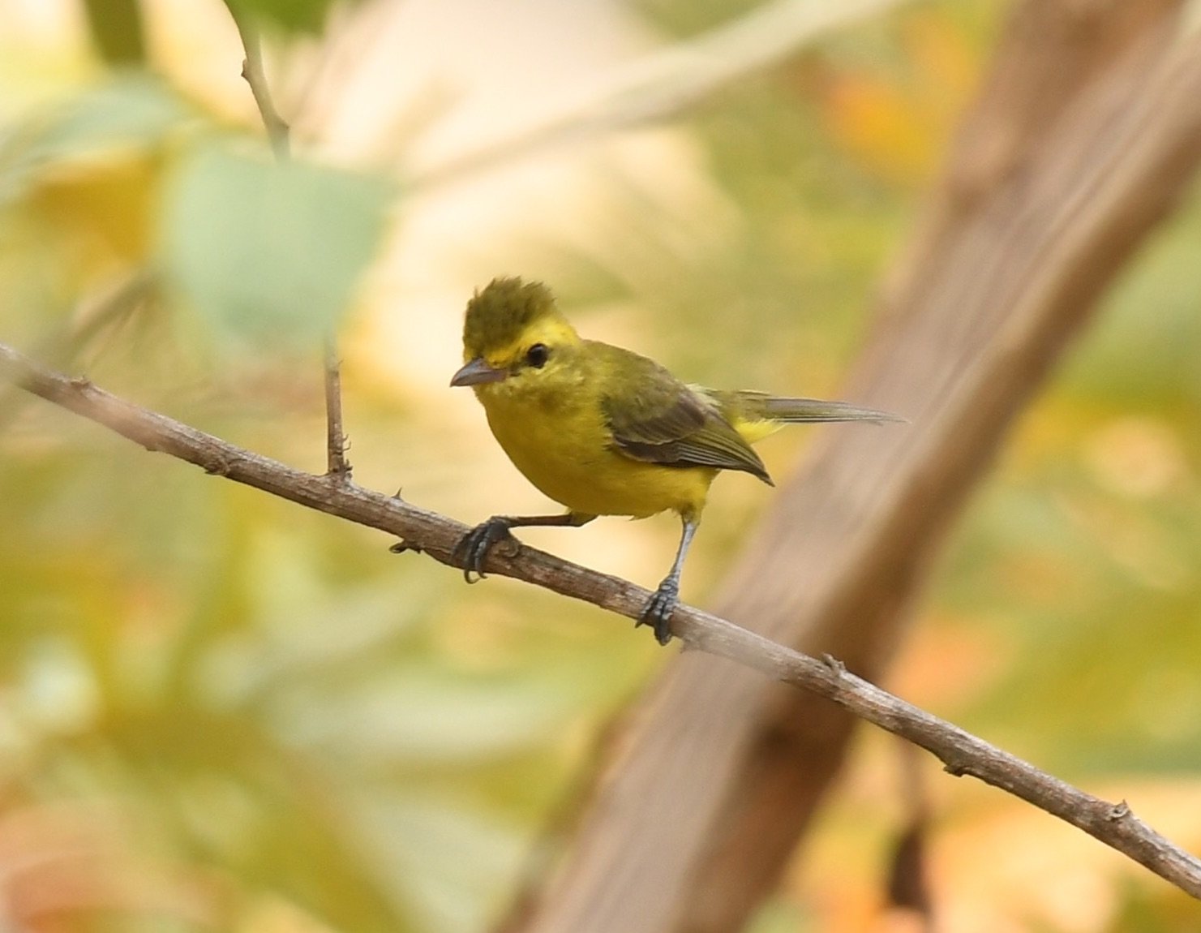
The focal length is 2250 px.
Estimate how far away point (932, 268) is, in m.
0.621
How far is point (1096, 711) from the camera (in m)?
0.714
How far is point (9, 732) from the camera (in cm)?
69.2
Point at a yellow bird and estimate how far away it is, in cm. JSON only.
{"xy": [609, 427], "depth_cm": 63.7}
